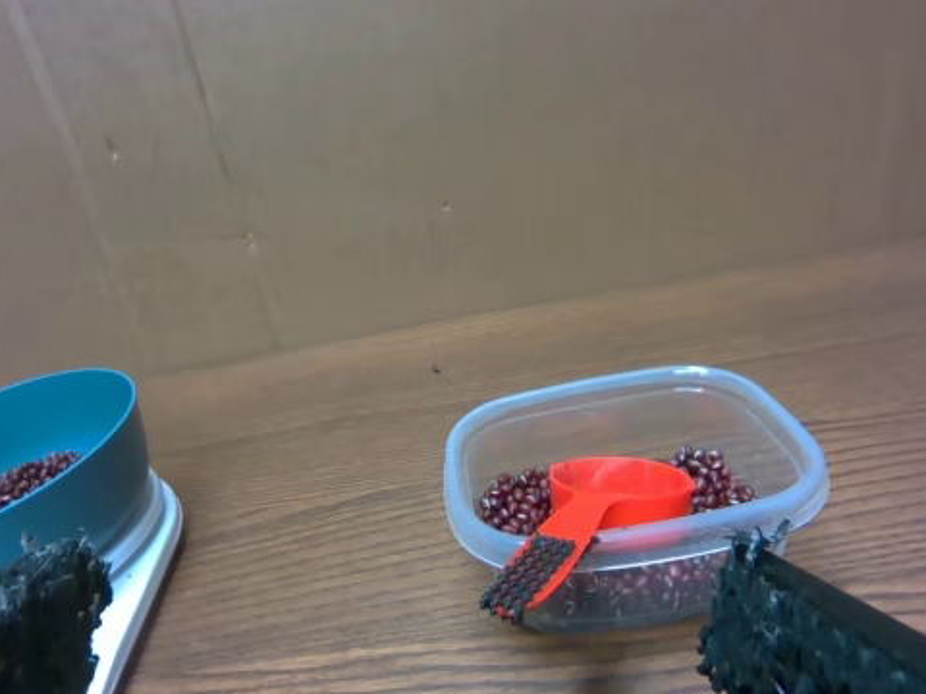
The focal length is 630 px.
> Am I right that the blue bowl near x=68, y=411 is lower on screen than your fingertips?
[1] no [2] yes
1
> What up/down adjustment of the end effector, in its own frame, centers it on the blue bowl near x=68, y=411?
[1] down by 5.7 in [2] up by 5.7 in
1
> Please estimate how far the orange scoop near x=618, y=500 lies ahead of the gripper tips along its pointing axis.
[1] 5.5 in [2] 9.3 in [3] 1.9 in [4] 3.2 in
1
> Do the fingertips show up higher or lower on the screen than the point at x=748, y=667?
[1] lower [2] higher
2
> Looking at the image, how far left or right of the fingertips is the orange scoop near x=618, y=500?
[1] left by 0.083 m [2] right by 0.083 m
2
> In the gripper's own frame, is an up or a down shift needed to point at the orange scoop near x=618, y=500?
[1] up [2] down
2
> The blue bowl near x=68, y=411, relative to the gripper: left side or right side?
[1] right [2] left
2
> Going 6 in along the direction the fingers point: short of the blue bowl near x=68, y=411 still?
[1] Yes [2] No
1
